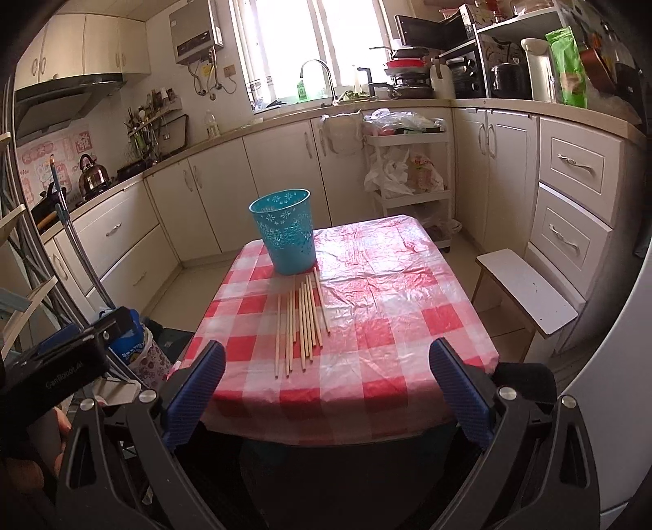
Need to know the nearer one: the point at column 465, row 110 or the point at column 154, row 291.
point at column 465, row 110
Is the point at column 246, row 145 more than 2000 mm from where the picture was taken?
No
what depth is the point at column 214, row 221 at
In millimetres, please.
1401
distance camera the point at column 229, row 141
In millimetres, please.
1124
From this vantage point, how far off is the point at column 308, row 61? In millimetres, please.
1223
